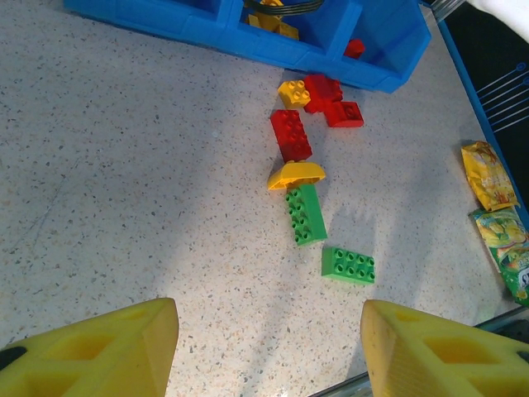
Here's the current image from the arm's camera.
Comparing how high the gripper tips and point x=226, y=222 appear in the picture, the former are lower.
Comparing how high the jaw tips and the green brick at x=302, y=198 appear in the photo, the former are lower.
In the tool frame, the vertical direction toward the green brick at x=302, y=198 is down.
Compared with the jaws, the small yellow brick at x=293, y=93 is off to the right.
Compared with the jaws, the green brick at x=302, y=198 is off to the right.
